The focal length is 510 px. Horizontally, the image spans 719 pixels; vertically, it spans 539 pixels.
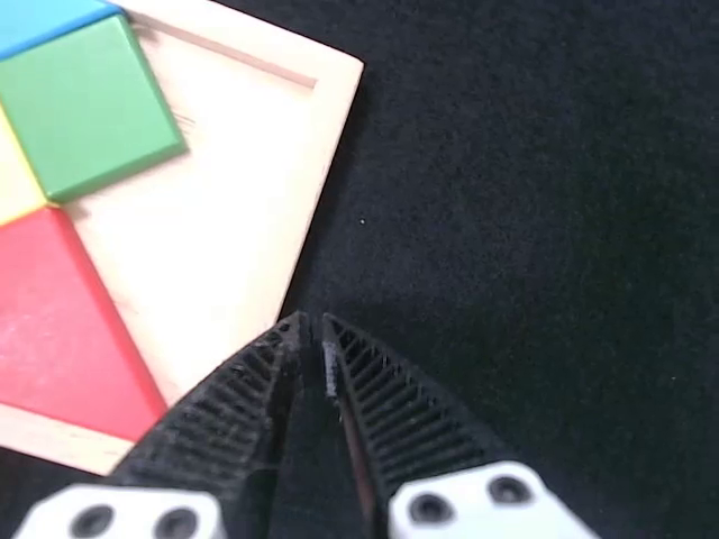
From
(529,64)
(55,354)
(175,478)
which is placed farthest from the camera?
(529,64)

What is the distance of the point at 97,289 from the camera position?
130 millimetres

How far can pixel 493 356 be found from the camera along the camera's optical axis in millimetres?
145

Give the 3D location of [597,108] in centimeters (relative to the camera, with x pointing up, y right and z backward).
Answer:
(4.5, 7.2, -15.1)

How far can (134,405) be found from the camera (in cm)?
12.9

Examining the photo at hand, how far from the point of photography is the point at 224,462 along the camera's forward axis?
0.279 ft

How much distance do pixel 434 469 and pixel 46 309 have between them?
0.10 m

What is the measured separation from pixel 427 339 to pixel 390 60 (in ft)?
0.26

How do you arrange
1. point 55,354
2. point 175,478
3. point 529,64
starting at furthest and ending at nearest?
point 529,64
point 55,354
point 175,478

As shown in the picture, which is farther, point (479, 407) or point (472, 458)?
point (479, 407)

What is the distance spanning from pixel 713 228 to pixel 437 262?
8.6 cm

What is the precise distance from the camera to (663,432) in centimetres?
15.1

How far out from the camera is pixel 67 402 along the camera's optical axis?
0.420ft

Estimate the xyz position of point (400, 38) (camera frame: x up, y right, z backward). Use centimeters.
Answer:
(6.3, 1.3, -14.4)

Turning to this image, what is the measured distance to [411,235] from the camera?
0.14 metres

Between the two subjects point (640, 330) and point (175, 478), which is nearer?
point (175, 478)

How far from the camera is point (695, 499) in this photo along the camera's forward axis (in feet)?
0.50

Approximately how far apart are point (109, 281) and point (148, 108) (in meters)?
0.04

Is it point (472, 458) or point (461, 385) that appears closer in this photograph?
point (472, 458)

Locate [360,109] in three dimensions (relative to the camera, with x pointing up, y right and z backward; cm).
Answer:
(4.2, 0.2, -14.2)

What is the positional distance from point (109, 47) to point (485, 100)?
0.333 ft

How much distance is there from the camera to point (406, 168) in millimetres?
144

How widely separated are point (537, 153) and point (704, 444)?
0.10 m
